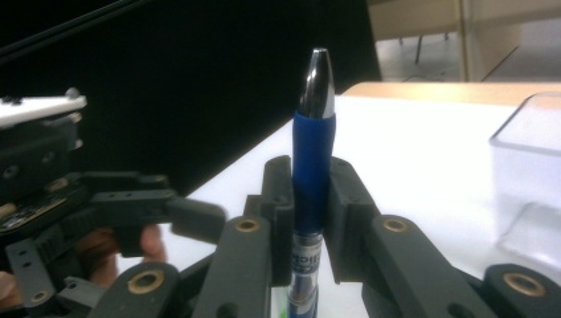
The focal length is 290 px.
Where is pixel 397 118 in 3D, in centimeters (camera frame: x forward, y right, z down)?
(43.2, 17.7, -6.1)

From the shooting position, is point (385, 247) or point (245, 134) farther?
point (245, 134)

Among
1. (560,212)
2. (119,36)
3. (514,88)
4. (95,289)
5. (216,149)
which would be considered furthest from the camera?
(216,149)

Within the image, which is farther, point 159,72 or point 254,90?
point 254,90

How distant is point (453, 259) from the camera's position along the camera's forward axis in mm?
230

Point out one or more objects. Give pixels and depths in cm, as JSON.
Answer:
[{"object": "blue pen", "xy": [311, 199], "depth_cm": 8.6}]

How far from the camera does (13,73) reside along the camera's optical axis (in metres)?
0.872

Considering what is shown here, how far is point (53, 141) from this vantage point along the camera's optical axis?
0.565ft

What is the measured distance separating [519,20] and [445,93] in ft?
4.224

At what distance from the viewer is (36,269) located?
0.128m

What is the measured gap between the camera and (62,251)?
161mm

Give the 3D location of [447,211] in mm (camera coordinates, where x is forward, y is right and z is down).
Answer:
(268, 157, 49)

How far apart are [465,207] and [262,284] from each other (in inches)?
10.91

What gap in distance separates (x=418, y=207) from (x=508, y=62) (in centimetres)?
194.1

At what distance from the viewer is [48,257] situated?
15.1cm

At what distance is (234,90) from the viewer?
1162 millimetres

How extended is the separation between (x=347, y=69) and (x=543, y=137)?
1.282 m

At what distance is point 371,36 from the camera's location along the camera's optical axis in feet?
4.295
